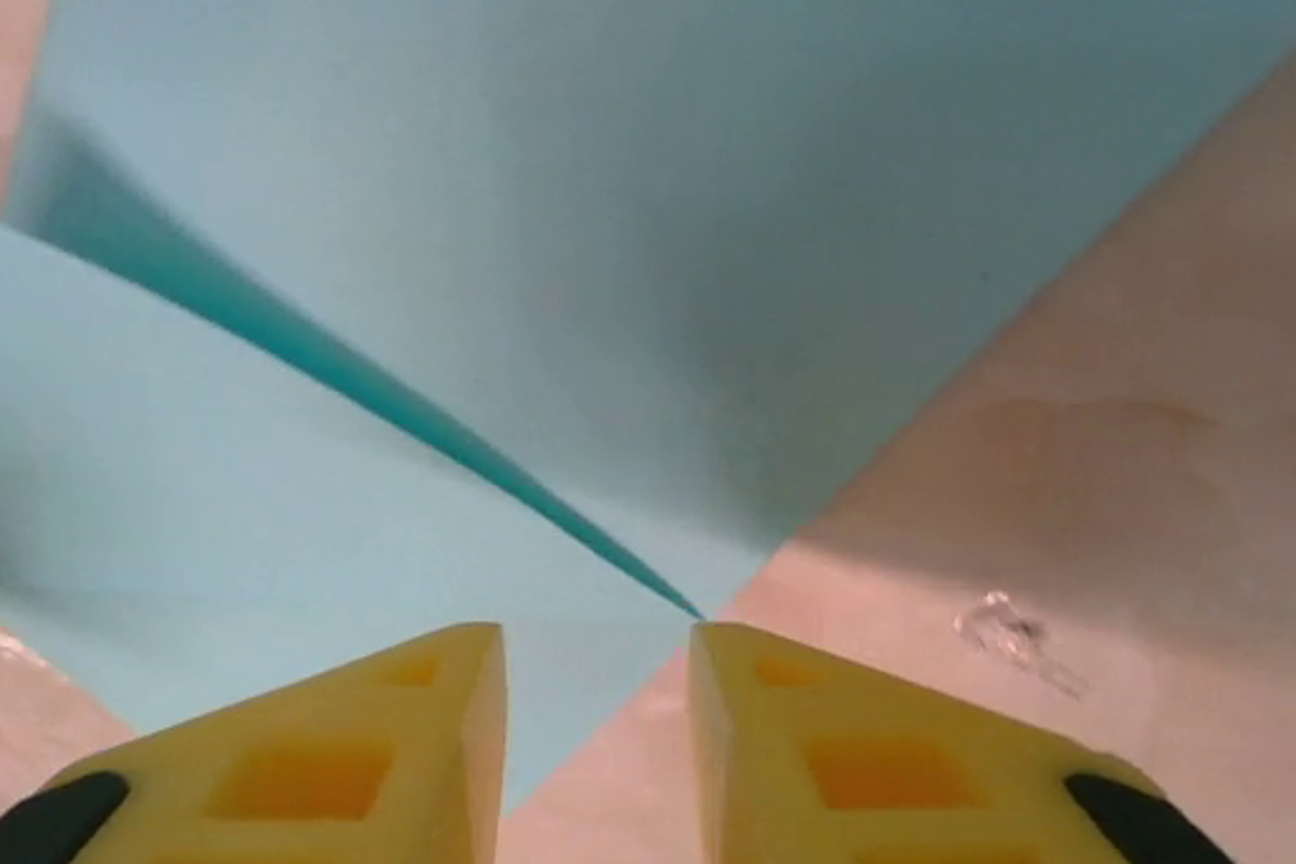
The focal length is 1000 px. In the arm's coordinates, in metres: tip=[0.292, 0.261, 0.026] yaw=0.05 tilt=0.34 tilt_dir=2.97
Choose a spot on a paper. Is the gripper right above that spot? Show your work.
Paper: pixel (658, 56)
Spot straight below the gripper: (657, 550)
Error right in the picture ~ 0.000 m
Error up in the picture ~ 0.054 m
Picture right, in the arm's axes = (cos(yaw), sin(yaw)) = (cos(0.05), sin(0.05)) = (0.999, 0.050)
Picture up, in the arm's axes = (-sin(yaw), cos(yaw)) = (-0.050, 0.999)
Move = error right * picture right + error up * picture up = 0.000 * (0.999, 0.050) + 0.054 * (-0.050, 0.999) = (-0.003, 0.054) m
New position = tip + move = (0.292, 0.261) + (-0.003, 0.054) = (0.289, 0.315) m
Length of the move = sqrt((-0.003)**2 + 0.054**2) = 0.054 m
Lined up (within 0.02 m)? 0.054 >= 0.02, so no
